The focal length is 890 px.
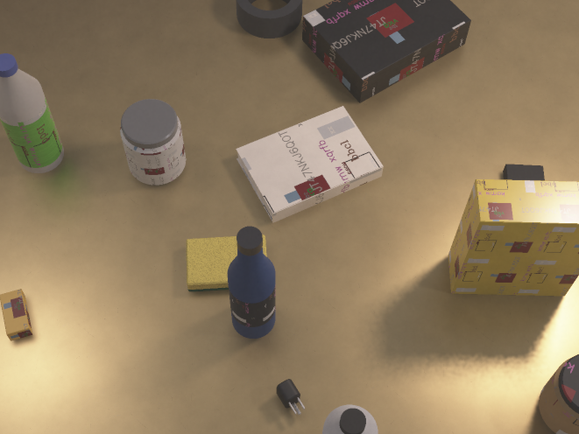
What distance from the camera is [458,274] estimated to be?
1195mm

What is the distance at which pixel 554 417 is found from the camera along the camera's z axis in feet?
3.67

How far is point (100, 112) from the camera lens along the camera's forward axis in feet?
4.58

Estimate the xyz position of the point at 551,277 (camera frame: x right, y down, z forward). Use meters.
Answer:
(0.353, 0.082, 1.197)

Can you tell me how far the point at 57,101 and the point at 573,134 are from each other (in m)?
0.81

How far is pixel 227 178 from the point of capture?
1338 millimetres

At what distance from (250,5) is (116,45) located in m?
0.23

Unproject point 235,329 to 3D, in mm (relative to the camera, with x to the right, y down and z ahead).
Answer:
(-74, 154, 1214)

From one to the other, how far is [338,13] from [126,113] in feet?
1.30

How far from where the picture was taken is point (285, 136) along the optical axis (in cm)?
134.5

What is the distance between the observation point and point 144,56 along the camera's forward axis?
145.4 cm

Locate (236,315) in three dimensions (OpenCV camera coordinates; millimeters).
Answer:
(-70, 129, 1162)

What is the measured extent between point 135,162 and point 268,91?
0.868ft

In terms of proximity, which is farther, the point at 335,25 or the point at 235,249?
the point at 335,25

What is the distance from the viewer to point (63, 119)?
1.39 meters

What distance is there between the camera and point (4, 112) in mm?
1209

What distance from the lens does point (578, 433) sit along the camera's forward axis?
111.2 cm

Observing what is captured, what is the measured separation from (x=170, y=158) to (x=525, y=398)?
0.59 m

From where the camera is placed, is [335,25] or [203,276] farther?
[335,25]

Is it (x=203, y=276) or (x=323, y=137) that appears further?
(x=323, y=137)

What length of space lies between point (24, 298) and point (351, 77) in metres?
0.59
